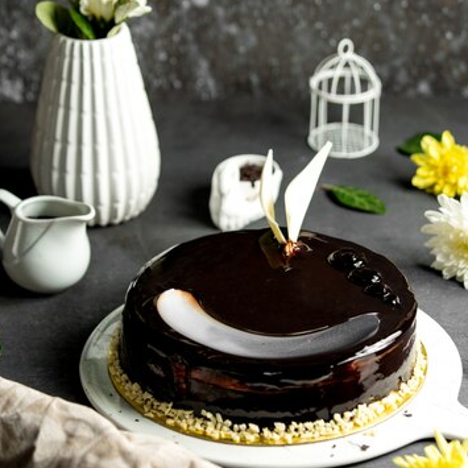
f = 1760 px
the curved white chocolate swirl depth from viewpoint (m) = 1.21
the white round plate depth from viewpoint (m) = 1.21
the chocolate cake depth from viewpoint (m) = 1.23
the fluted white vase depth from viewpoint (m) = 1.47
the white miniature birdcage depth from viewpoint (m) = 1.67
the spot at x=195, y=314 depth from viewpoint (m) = 1.25
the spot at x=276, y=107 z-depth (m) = 1.78
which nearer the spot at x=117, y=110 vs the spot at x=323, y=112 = spot at x=117, y=110
